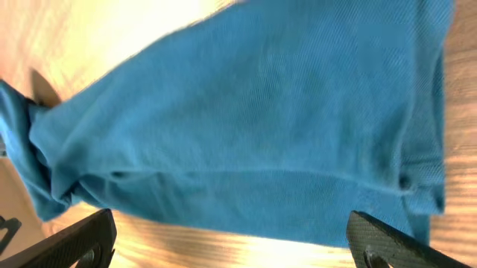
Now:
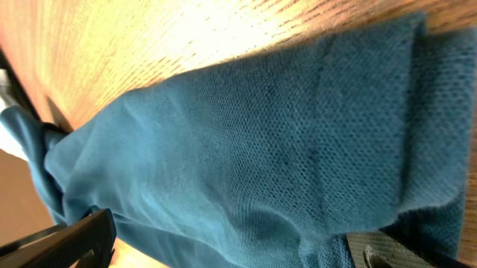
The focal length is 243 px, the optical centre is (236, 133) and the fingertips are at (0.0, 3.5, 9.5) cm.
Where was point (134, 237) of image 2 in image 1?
[131, 202]
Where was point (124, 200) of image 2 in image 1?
[136, 150]
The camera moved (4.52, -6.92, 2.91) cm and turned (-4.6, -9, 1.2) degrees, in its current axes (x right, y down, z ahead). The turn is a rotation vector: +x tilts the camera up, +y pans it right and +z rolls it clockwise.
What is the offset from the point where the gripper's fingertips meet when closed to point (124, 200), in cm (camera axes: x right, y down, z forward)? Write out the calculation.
Match in image 1: (136, 150)
Lens distortion: small
Without the rotation = (136, 150) rotated by (4.6, 9, -1.2) degrees = (179, 132)
Shift in y = 132 - 200 = -68 px
Pixels from centre = 132 - 133 = -1 px
Depth = (focal length * move down - pixels from centre * move ahead) / shift = (243 * (-6.92) - (-1) * 2.91) / (-68) = (-1681.56 - (-2.91)) / (-68) = -1678.65 / (-68) = 24.7 cm
Right of the camera = (x - centre x) * depth / focal length = (124 - 236) * 24.7 / 243 = -11.4 cm
Down from the camera = (y - centre y) * depth / focal length = (200 - 133) * 24.7 / 243 = 6.8 cm
Offset = (right, down, depth) - fingertips = (-11.4, 6.8, 24.7) - (0.0, 3.5, 9.5) = (-11.4, 3.3, 15.2) cm
Between the fingers? no
